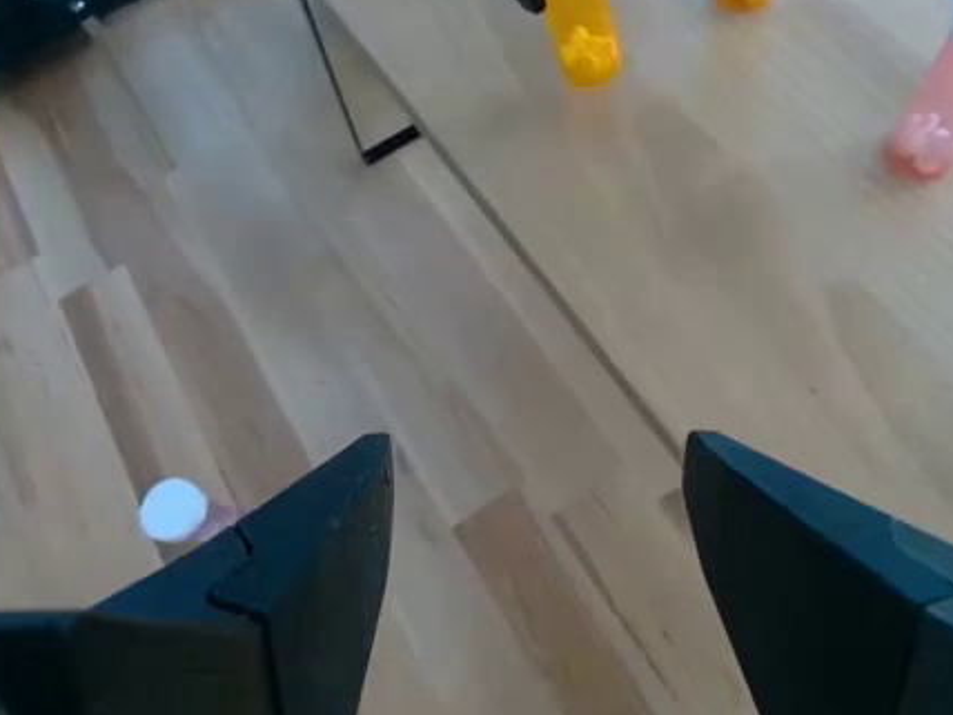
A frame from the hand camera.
Query: If we moved the white cap near (x=172, y=504) instead of the camera, which way sideways would it need to go to be horizontally centred in the photo?
Result: right
Query: Is the white cap near (x=172, y=504) narrow enough to go between the gripper's fingers at their full opening of 5.1 centimeters?
Result: yes
